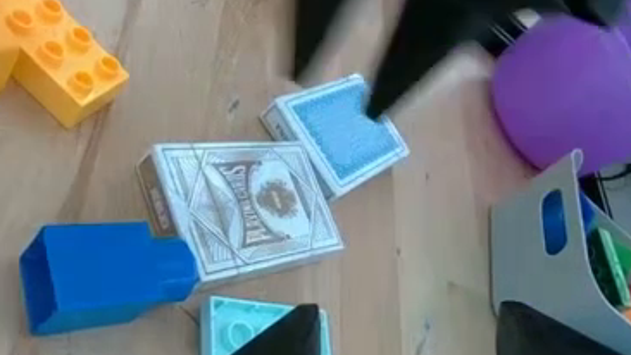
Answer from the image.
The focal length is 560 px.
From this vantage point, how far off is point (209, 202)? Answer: 25.5 cm
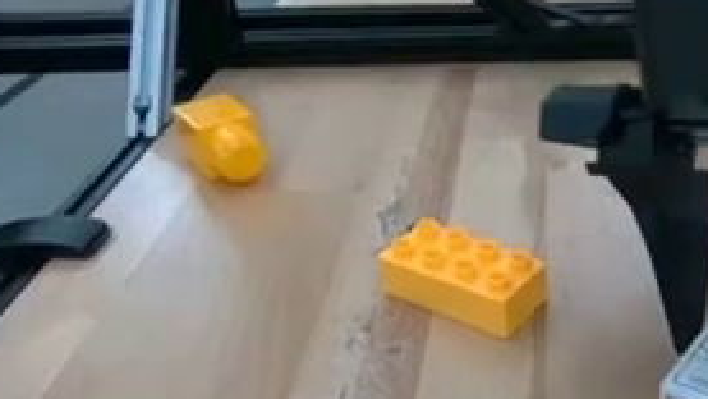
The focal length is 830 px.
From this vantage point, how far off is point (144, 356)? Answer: 34.3 cm
